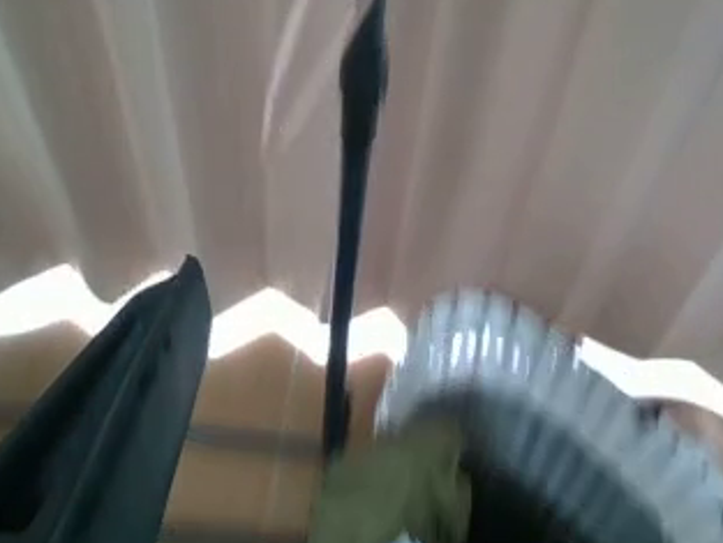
Q1. Depth reading at point 604,211 (centimeters)? Round it. Tell me briefly.
A1. The distance between the lens and point 604,211 is 110 cm.

Q2. So is point 287,181 further from the camera than 200 cm, would you say? Yes or no?
A2. no

Q3. Verify: point 239,253 has smaller depth from the camera than point 608,167. Yes or no?
A3. no

Q4. How much distance separates the camera from point 550,181 (centimeters)? Round it. Tell me briefly.
A4. The distance from the camera to point 550,181 is 106 cm.

